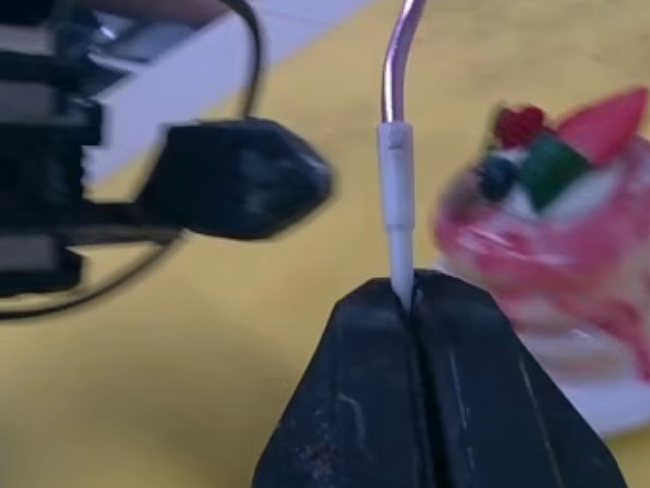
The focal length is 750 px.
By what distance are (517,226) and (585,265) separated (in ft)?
0.075

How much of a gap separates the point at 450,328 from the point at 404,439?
0.68 inches

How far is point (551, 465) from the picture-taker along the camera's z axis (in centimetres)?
6.4

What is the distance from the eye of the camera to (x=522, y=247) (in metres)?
0.219

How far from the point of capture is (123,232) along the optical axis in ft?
0.662

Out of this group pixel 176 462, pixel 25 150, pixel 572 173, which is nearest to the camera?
pixel 25 150

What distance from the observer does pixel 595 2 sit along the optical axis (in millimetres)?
466

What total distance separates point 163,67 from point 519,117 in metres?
0.486

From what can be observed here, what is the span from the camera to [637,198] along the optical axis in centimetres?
22.5

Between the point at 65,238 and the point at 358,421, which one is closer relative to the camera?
the point at 358,421

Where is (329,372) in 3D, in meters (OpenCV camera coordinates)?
(0.000, 0.012, 0.073)

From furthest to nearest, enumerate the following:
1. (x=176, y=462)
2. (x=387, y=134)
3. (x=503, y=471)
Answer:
(x=176, y=462) → (x=387, y=134) → (x=503, y=471)

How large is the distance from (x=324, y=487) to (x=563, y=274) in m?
0.169

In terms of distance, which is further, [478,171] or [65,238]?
[478,171]

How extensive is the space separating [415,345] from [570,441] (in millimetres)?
19

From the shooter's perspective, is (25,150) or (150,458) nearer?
(25,150)

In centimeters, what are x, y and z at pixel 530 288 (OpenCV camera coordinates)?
(6.1, 1.3, 22.0)

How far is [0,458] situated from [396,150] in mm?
298

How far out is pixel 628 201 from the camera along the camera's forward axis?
223mm

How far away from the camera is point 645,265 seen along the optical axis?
0.744 ft

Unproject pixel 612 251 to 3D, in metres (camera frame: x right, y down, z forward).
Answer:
(0.085, 0.002, 0.218)

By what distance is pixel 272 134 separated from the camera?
0.544ft

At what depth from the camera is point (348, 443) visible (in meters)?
0.064
